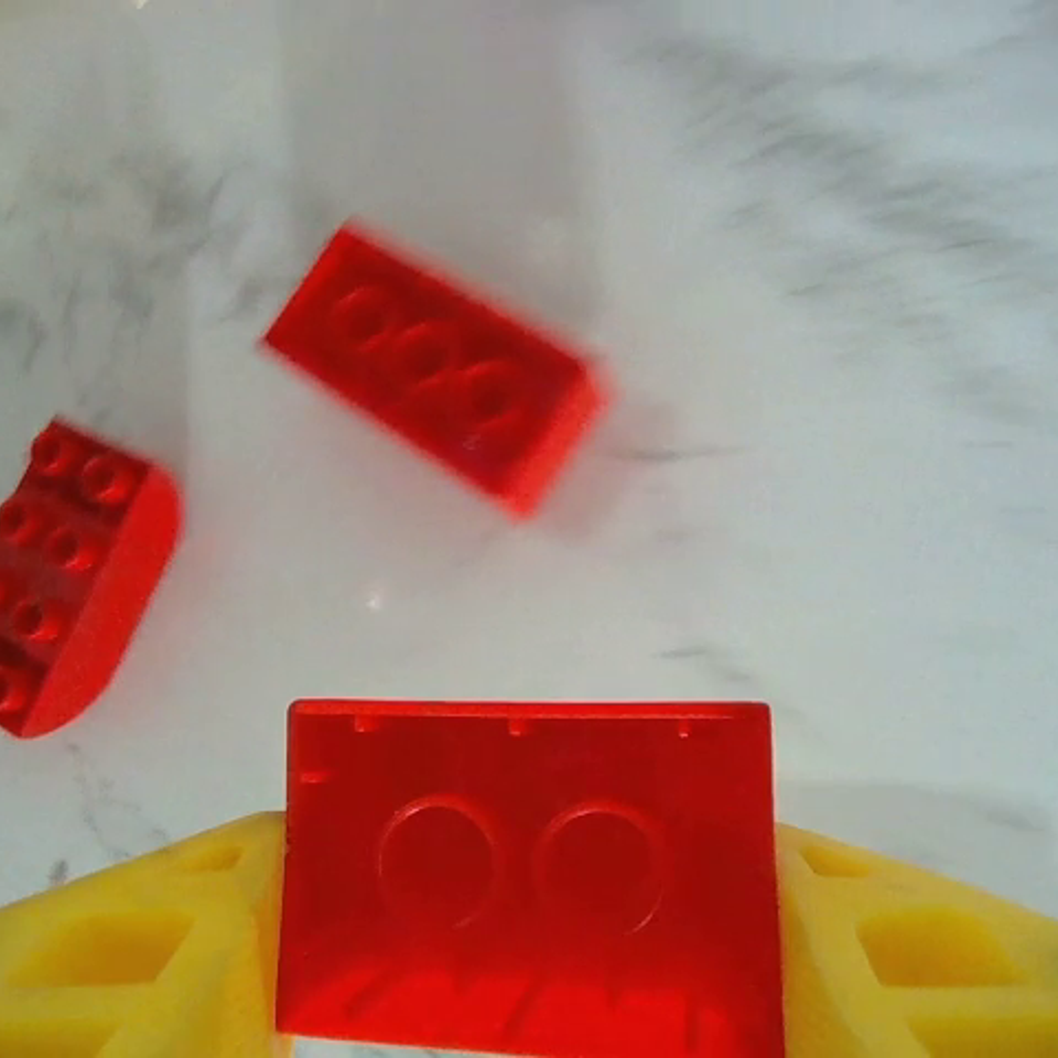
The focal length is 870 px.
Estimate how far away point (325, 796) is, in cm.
8.2
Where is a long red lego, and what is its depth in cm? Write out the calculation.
Location: (474, 386)
Opposite edges: (308, 276), (570, 451)
Span in pixels = √((570 - 308)² + (451 - 276)²) = 315 px
Actual span ≈ 6.4 cm
Depth = focal length × actual span / span in pixels = 870 × 6.4 / 315 = 17.7 cm
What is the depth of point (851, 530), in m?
0.159
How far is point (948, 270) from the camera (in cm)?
16.4
